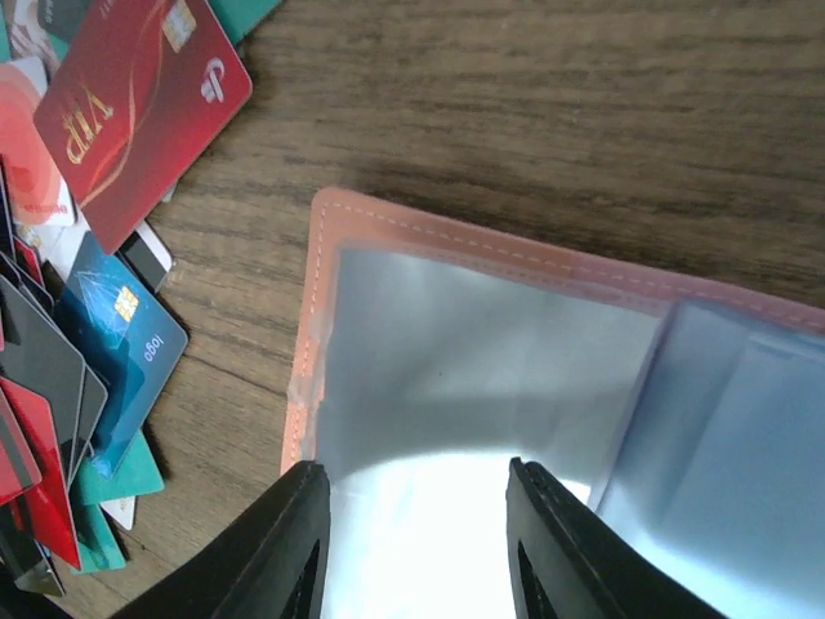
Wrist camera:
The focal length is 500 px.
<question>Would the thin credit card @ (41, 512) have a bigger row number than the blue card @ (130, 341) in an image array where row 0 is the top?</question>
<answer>yes</answer>
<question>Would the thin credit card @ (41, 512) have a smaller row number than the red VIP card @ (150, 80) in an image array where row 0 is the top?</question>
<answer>no</answer>
